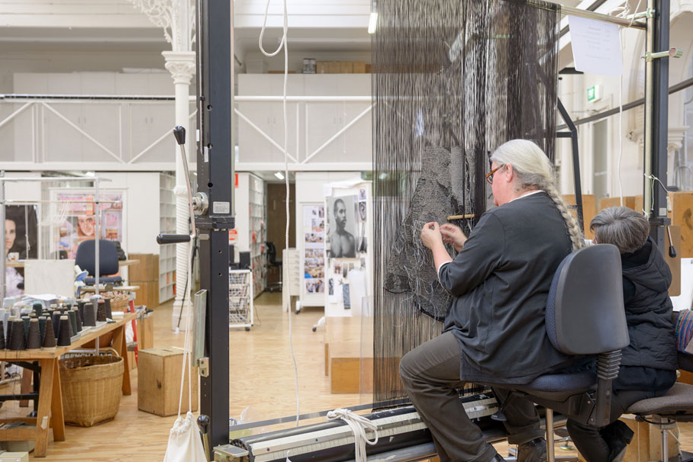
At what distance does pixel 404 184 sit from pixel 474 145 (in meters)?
0.37

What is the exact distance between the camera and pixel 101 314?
4.34 metres

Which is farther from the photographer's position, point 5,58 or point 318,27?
point 5,58

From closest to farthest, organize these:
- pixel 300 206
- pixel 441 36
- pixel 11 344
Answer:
pixel 441 36 < pixel 11 344 < pixel 300 206

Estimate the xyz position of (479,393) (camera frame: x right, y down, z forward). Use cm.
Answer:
(52, 63, 238)

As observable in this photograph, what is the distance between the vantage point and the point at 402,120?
220 centimetres

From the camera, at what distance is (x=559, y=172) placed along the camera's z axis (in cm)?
1038

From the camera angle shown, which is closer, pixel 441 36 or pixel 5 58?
pixel 441 36

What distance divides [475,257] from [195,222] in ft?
2.76

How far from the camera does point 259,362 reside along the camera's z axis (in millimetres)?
5752

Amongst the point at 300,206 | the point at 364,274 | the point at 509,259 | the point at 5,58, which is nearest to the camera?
the point at 509,259

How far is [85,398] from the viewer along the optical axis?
388cm

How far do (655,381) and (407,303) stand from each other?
0.90 meters

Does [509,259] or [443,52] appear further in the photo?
[443,52]

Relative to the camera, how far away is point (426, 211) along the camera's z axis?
224cm

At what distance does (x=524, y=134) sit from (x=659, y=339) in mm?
919

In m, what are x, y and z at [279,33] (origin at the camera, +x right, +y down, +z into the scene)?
(-1.29, -3.80, 11.79)

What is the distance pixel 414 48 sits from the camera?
222 cm

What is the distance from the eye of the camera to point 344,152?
31.9 feet

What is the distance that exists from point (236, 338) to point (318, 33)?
7.04 m

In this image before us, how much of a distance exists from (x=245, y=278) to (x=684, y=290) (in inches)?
203

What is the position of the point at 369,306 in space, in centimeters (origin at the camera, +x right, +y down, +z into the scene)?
(18, 59, 479)

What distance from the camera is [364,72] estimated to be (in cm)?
1267
